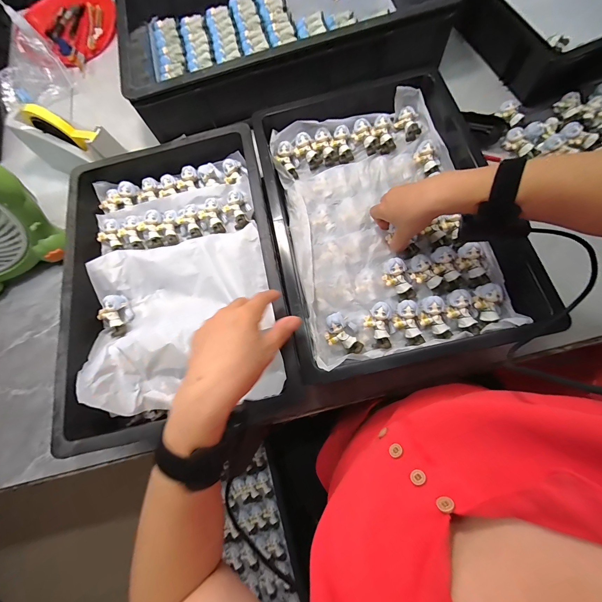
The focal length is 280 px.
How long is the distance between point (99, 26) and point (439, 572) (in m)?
1.117

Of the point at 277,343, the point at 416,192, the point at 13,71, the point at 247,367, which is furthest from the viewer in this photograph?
the point at 13,71

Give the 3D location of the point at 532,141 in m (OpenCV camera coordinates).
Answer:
(0.394, -0.272, 0.472)

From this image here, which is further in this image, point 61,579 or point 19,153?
point 61,579

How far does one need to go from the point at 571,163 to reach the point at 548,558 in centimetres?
30.3

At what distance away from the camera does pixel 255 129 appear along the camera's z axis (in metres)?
0.447

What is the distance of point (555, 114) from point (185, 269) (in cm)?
66.7

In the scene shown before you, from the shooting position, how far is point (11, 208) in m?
0.412

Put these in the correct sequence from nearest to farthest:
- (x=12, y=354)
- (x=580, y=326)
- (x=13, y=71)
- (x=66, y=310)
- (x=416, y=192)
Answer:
(x=416, y=192)
(x=66, y=310)
(x=580, y=326)
(x=12, y=354)
(x=13, y=71)

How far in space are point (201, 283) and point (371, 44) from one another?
50.0cm

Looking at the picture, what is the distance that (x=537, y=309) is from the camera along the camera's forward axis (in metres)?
0.332

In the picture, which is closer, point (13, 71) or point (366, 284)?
point (366, 284)

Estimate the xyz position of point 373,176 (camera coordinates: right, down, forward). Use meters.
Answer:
(0.122, -0.210, 0.471)

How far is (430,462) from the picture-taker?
21.8 centimetres

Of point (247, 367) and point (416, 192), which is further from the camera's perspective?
point (416, 192)

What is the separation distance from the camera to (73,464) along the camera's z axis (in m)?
0.420

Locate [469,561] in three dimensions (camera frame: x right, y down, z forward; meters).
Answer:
(0.107, 0.165, 0.176)

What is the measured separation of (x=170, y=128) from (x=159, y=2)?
40.1 centimetres

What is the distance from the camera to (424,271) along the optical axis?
39.6 centimetres

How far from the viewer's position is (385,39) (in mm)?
478

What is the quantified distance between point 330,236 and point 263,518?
0.738 m

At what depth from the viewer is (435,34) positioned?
1.550 ft

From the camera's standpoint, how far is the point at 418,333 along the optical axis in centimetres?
37.4
